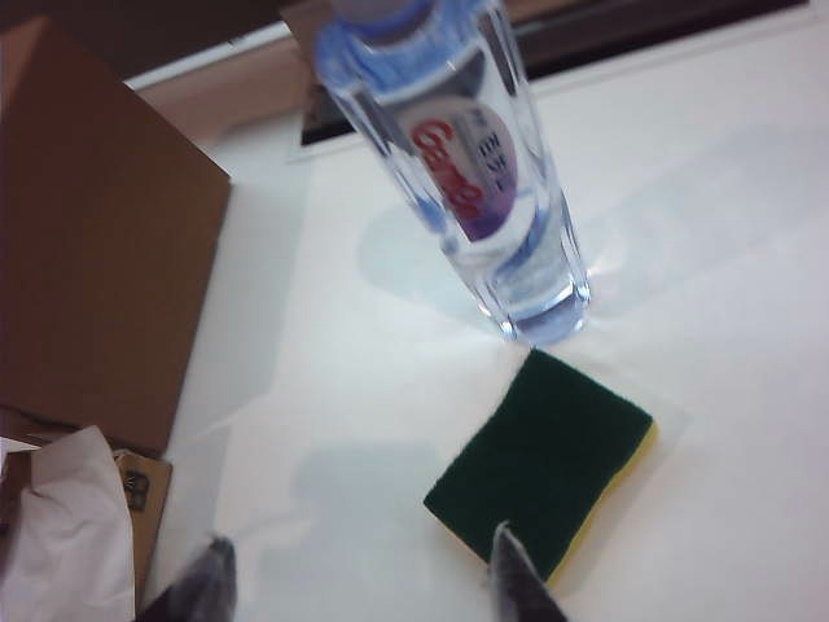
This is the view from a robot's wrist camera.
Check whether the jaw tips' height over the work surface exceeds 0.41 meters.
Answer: Nope.
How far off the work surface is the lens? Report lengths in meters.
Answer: It's 0.320 meters up.
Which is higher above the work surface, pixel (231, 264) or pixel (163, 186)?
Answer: Pixel (163, 186) is higher.
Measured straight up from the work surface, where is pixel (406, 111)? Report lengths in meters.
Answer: It's 0.197 meters up.
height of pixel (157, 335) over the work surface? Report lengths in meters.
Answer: Its height is 0.036 meters.
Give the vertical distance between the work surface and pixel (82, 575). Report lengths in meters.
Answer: It's 0.057 meters up.
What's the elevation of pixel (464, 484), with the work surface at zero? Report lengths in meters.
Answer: It's 0.029 meters up.
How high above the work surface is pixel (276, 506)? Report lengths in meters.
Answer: Its height is 0.000 meters.
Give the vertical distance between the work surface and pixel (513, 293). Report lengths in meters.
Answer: Its height is 0.062 meters.
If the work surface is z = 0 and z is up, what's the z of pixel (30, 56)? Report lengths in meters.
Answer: Its height is 0.176 meters.
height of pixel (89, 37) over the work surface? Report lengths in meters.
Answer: Its height is 0.077 meters.
